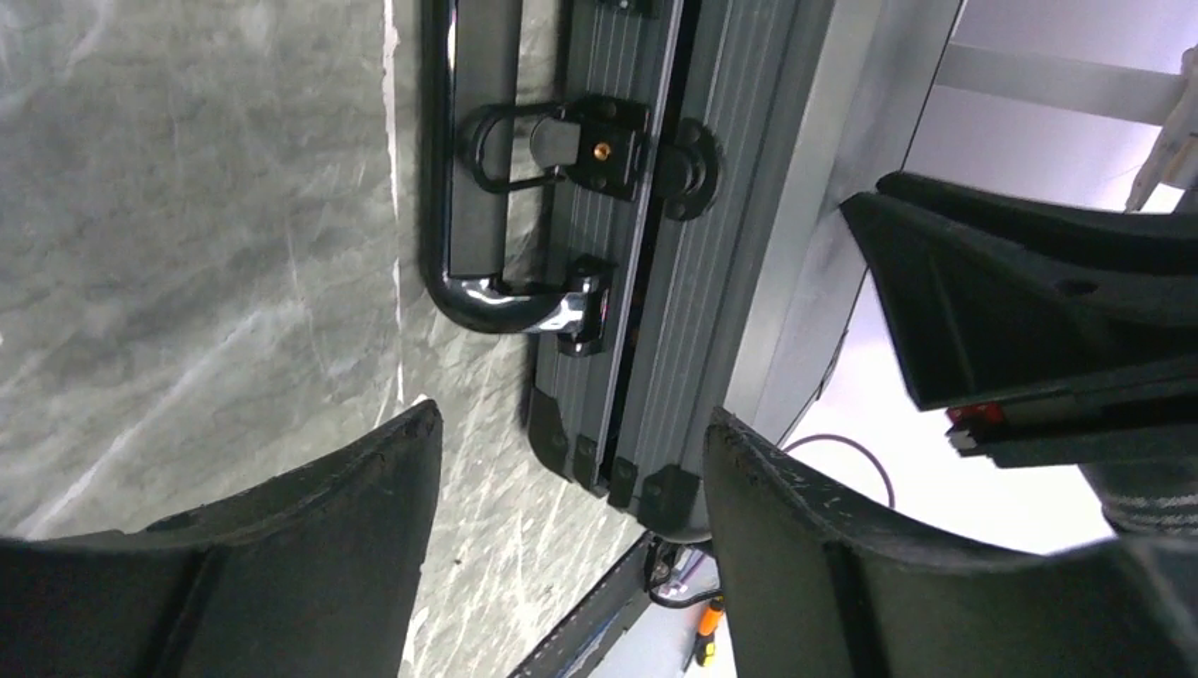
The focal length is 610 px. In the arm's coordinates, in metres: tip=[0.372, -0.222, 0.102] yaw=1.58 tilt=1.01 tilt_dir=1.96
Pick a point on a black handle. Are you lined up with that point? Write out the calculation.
Black handle: at (468, 27)
Spot straight below the gripper: (344, 310)
Gap right in the image ≈ 0.044 m
Gap up in the image ≈ 0.078 m
Image right, in the arm's axes = (cos(yaw), sin(yaw)) = (cos(1.58), sin(1.58)) = (-0.009, 1.000)
Image up, in the arm's axes = (-sin(yaw), cos(yaw)) = (-1.000, -0.009)
Move = gap right × image right + gap up × image up = 0.044 × (-0.009, 1.000) + 0.078 × (-1.000, -0.009) = (-0.078, 0.043) m
Target = tip + move = (0.372, -0.222) + (-0.078, 0.043) = (0.294, -0.179) m
Length of the move = √((-0.078)² + 0.043²) = 0.089 m
Lined up (within 0.02 m)? 0.089 ≥ 0.02, so no
